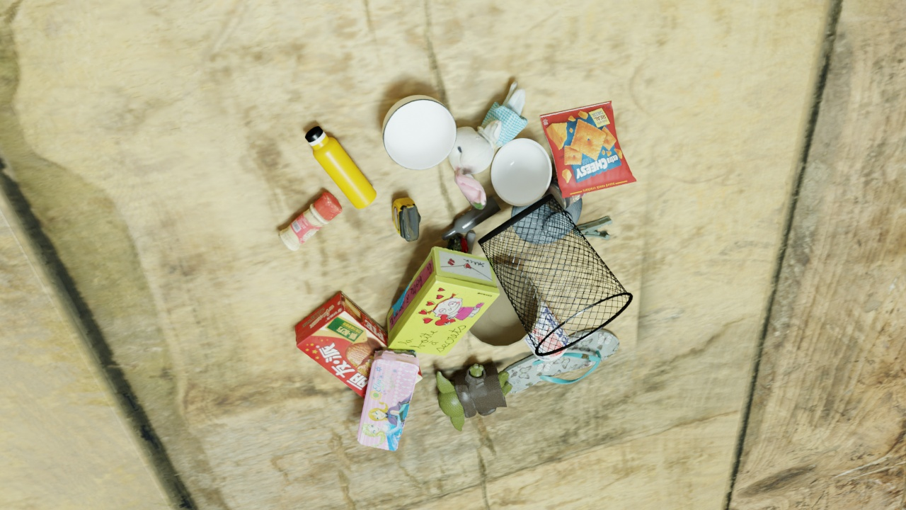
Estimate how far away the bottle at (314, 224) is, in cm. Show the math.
Endpoints: (284, 244), (336, 198)
Actual size: about 11.2 cm
Size in pixels = sqrt((336 - 284)^2 + (244 - 198)^2) = 69 px
Focal length: about 650 px
Distance = focal length * actual size / size in pixels = 650 * 11.2 / 69 = 105.5 cm
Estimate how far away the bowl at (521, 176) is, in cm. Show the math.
Endpoints: (521, 138), (521, 206)
Actual size: about 11.4 cm
Size in pixels = 206 - 138 = 68 px
Distance = focal length * actual size / size in pixels = 650 * 11.4 / 68 = 109.0 cm
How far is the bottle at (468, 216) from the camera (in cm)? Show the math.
Endpoints: (442, 236), (497, 203)
Actual size: about 11.3 cm
Size in pixels = sqrt((497 - 442)^2 + (236 - 203)^2) = 64 px
Distance = focal length * actual size / size in pixels = 650 * 11.3 / 64 = 114.8 cm
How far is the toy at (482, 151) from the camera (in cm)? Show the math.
Endpoints: (515, 81), (460, 188)
Actual size: about 19.1 cm
Size in pixels = sqrt((515 - 460)^2 + (188 - 81)^2) = 120 px
Distance = focal length * actual size / size in pixels = 650 * 19.1 / 120 = 103.5 cm
